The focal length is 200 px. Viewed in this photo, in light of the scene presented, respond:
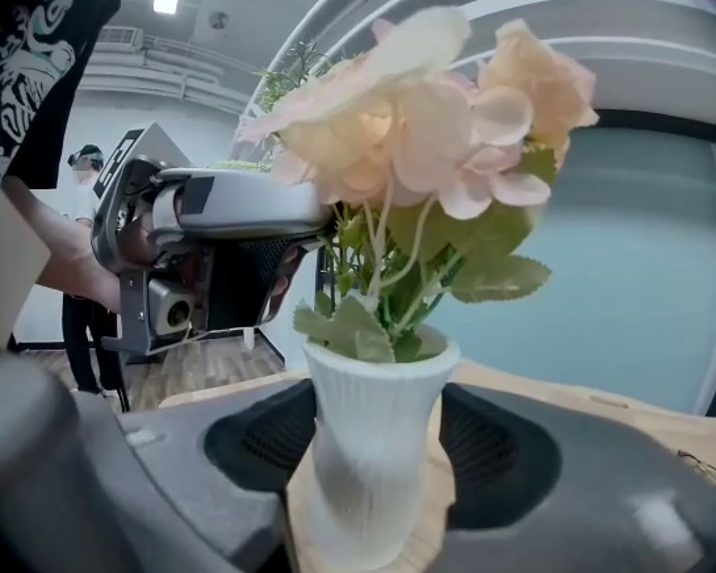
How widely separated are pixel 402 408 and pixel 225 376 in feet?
7.00

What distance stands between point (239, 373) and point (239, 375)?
21mm

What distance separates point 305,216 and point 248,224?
0.089ft

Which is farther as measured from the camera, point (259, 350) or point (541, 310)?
point (259, 350)

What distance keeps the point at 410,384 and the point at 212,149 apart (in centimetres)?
298.4

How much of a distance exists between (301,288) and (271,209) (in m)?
1.71

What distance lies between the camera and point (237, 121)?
6.176 ft

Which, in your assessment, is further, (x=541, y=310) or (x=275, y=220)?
(x=541, y=310)

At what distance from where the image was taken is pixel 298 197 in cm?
8.8

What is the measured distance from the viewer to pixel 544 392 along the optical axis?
14.01 inches

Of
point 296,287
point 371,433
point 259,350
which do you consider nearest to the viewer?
point 371,433

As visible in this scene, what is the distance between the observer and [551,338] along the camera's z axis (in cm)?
60.9

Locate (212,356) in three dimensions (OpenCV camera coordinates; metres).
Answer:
(-1.584, 0.756, 1.836)

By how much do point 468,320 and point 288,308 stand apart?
4.587 ft

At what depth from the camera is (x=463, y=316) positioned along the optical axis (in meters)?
0.93

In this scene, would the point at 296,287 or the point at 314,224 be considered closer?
the point at 314,224

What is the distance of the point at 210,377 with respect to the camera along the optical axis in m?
1.53

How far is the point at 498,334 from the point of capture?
78.8cm

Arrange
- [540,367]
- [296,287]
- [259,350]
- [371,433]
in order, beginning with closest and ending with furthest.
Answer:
[371,433] < [540,367] < [296,287] < [259,350]

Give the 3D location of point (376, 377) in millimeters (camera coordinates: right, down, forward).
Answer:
(6, 33, 68)

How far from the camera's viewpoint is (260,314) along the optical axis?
13.6 cm

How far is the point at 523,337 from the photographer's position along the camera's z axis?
70.2cm

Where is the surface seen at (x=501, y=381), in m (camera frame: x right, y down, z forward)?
(0.385, 0.261, 0.432)
